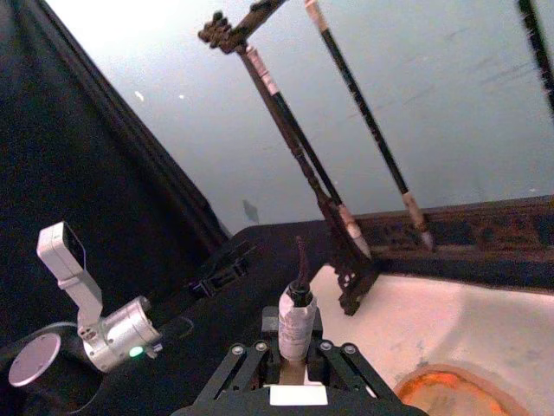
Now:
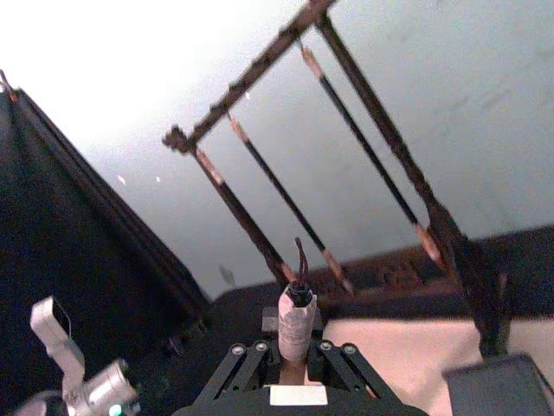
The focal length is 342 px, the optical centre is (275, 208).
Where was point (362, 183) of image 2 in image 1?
[442, 114]
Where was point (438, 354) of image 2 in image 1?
[546, 337]
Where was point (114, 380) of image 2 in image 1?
[135, 319]
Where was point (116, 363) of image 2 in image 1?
[137, 301]
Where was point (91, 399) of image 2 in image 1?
[109, 337]
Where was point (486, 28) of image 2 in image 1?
out of view
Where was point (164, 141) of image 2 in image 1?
[201, 37]
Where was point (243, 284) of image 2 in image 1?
[267, 222]
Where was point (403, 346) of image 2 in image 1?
[489, 318]
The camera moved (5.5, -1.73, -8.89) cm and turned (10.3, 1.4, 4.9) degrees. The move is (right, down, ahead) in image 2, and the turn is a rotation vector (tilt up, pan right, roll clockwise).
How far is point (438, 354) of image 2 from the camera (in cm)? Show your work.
In image 1: (546, 337)
Lens distortion: small
Corrected for the turn = (546, 337) rotated by (-10.3, -1.4, -4.9) degrees = (567, 384)
Disparity in x = 567 - 438 = 129 px
Pixels from centre = 567 - 275 = 292 px
Depth = (focal length * move right - pixels from centre * move ahead) / disparity = (342 * 5.5 - 292 * (-8.89)) / 129 = (1881 - (-2595.88)) / 129 = 4476.88 / 129 = 34.7 cm
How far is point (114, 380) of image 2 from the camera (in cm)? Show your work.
In image 1: (135, 319)
Lens distortion: small
Corrected for the turn = (135, 319) rotated by (-10.3, -1.4, -4.9) degrees = (127, 407)
Disparity in y = 407 - 380 = 27 px
Pixels from centre = 407 - 208 = 199 px
Depth = (focal length * move down - pixels from centre * move ahead) / disparity = (342 * (-1.73) - 199 * (-8.89)) / 27 = (-591.66 - (-1769.11)) / 27 = 1177.45 / 27 = 43.6 cm
